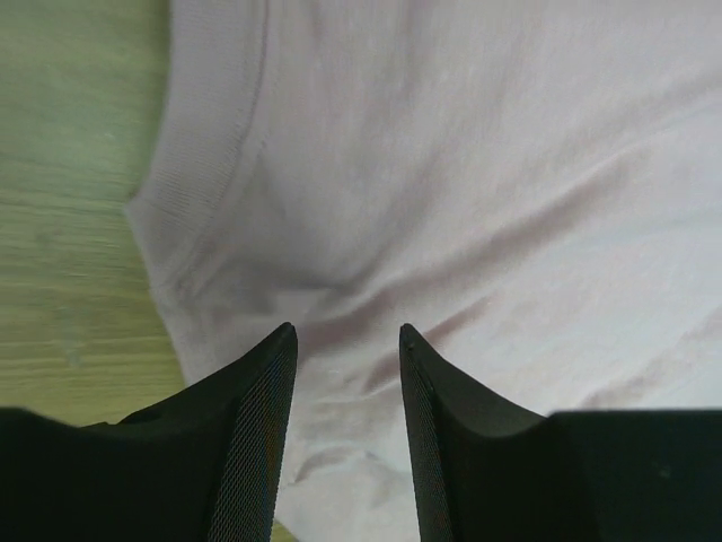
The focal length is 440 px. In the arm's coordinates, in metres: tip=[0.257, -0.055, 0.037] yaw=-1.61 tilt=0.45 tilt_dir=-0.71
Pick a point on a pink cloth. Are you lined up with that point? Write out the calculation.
Pink cloth: at (490, 174)
Spot straight below the gripper: (330, 299)
Error right in the picture ~ 0.059 m
Error up in the picture ~ 0.043 m
Picture right, in the arm's axes = (cos(yaw), sin(yaw)) = (cos(-1.61), sin(-1.61)) = (-0.039, -0.999)
Picture up, in the arm's axes = (-sin(yaw), cos(yaw)) = (0.999, -0.039)
Move = error right * picture right + error up * picture up = 0.059 * (-0.039, -0.999) + 0.043 * (0.999, -0.039) = (0.041, -0.061) m
Target = tip + move = (0.257, -0.055) + (0.041, -0.061) = (0.298, -0.116) m
Distance to move = sqrt(0.041**2 + (-0.061)**2) = 0.073 m
Lined up (within 0.02 m)? 0.073 >= 0.02, so no
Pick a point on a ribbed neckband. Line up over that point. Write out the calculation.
Ribbed neckband: at (217, 36)
Spot straight below the gripper: (330, 299)
Error right in the picture ~ -0.027 m
Error up in the picture ~ 0.088 m
Picture right, in the arm's axes = (cos(yaw), sin(yaw)) = (cos(-1.61), sin(-1.61)) = (-0.039, -0.999)
Picture up, in the arm's axes = (-sin(yaw), cos(yaw)) = (0.999, -0.039)
Move = error right * picture right + error up * picture up = -0.027 * (-0.039, -0.999) + 0.088 * (0.999, -0.039) = (0.089, 0.024) m
Target = tip + move = (0.257, -0.055) + (0.089, 0.024) = (0.346, -0.031) m
Distance to move = sqrt(0.089**2 + 0.024**2) = 0.092 m
Lined up before the move (within 0.02 m)? 0.092 >= 0.02, so no
